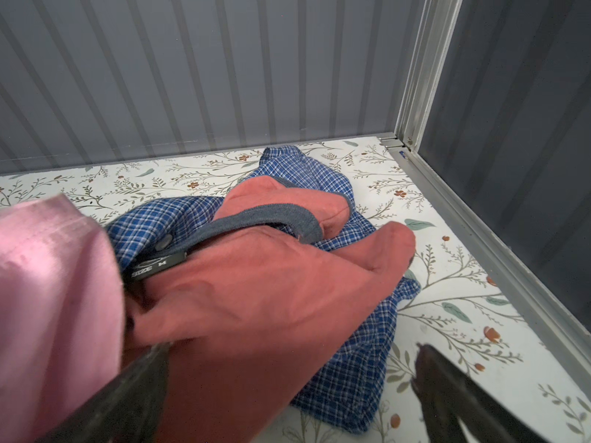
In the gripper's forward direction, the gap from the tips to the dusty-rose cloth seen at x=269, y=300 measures 5 centimeters.
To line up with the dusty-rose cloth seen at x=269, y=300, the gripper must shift left.
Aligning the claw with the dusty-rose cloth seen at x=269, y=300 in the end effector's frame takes 1 centimeter left and 2 centimeters down.
